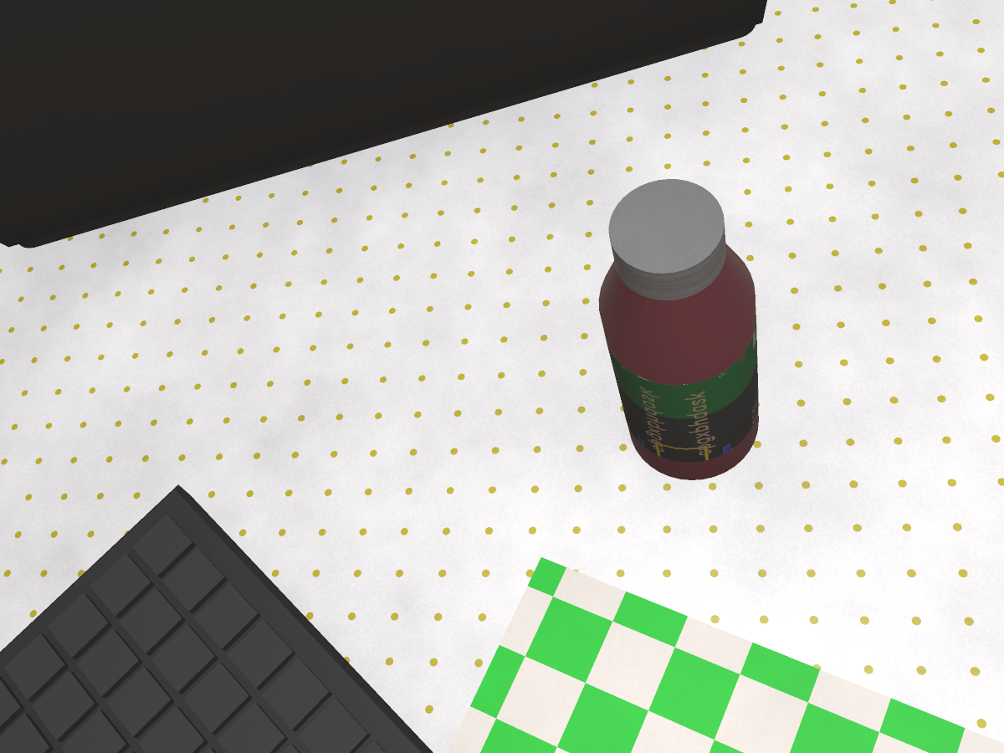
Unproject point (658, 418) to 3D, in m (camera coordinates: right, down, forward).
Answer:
(0.048, 0.013, 0.354)

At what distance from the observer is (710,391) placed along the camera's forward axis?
0.336m

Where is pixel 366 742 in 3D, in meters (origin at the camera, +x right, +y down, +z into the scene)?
(-0.042, 0.113, 0.356)

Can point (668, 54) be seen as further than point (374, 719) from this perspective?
Yes

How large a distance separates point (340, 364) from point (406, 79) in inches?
4.38

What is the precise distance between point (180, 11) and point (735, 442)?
221mm

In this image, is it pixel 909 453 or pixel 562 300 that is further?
pixel 562 300

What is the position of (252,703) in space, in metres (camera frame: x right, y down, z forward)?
(-0.080, 0.105, 0.369)

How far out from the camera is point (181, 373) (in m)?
0.455

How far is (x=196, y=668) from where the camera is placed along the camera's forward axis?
0.376 meters

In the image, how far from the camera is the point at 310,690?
36.4cm

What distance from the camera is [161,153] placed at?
0.446 m

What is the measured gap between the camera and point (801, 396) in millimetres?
397

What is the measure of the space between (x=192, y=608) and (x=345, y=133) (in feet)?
0.658

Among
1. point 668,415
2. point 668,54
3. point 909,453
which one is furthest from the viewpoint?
point 668,54

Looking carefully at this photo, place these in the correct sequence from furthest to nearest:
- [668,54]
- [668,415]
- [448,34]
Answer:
[668,54] → [448,34] → [668,415]

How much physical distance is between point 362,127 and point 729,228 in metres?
0.154

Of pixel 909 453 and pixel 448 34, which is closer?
pixel 909 453

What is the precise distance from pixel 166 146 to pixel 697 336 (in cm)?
23.5

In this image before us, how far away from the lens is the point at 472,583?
389mm

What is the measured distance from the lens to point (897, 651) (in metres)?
0.351

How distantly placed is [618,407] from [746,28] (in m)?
0.176

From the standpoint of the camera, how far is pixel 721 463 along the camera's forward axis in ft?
1.254
